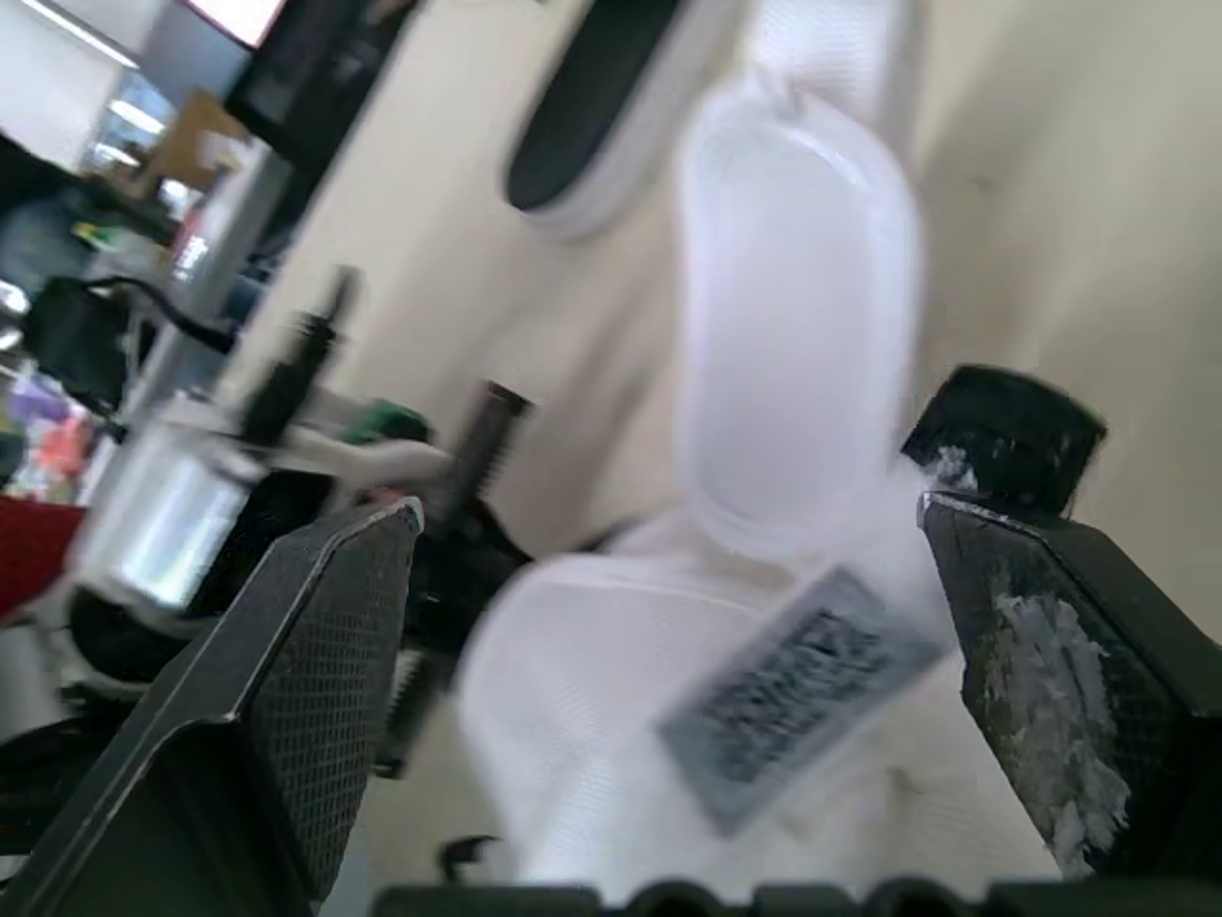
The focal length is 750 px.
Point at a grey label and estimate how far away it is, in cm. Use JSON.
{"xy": [837, 654], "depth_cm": 10.2}
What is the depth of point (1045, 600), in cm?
7.3
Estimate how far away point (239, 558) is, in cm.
16.9
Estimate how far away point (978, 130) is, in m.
0.186
